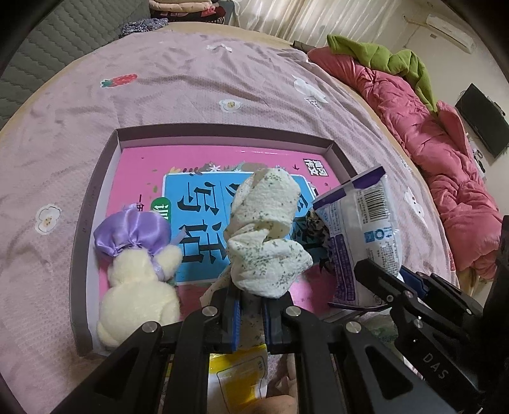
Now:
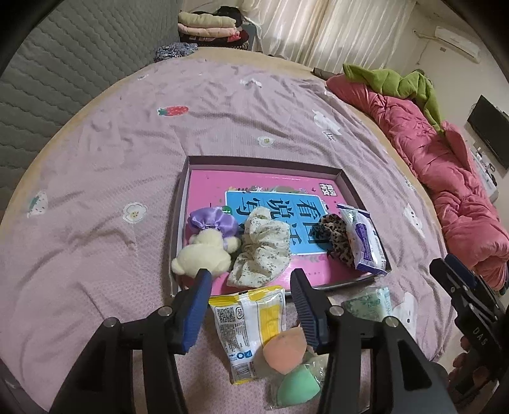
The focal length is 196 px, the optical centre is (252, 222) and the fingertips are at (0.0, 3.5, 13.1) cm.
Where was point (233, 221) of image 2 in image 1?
[159, 224]
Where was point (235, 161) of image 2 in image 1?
[185, 130]
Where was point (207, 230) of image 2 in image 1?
[123, 255]
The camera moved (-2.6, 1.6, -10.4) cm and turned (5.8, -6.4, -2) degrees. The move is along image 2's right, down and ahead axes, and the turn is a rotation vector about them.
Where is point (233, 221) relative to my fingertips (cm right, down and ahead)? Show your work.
Same point in image 1: (159, 224)
Lens distortion: small
Corrected for the turn = (159, 224) rotated by (-5.8, 6.4, 2) degrees = (184, 241)
Disparity in x = 184 - 233 = -49 px
Pixels from centre = 184 - 252 = -68 px
Depth = (focal length · move right - pixels from centre · move ahead) / disparity = (196 · (-2.6) - (-68) · (-10.4)) / (-49) = (-509.6 - 707.2) / (-49) = -1216.8 / (-49) = 24.8 cm
Right of the camera = (x - centre x) · depth / focal length = (233 - 252) · 24.8 / 196 = -2.4 cm
Down from the camera = (y - centre y) · depth / focal length = (221 - 222) · 24.8 / 196 = -0.1 cm
Offset = (right, down, depth) - fingertips = (-2.4, -0.1, 24.8) - (0.0, 3.5, 13.1) = (-2.4, -3.6, 11.7) cm
If I closed now, would that point be between the fingertips? no
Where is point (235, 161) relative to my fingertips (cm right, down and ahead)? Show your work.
Same point in image 1: (185, 130)
Lens distortion: too large to triangulate
Depth by eye ≈ 32.3 cm
Right of the camera ≈ -2.8 cm
Down from the camera ≈ -10.5 cm
Offset = (right, down, depth) - fingertips = (-2.8, -10.5, 32.3) - (0.0, 3.5, 13.1) = (-2.8, -14.0, 19.2) cm
If I closed now, would that point be between the fingertips? no
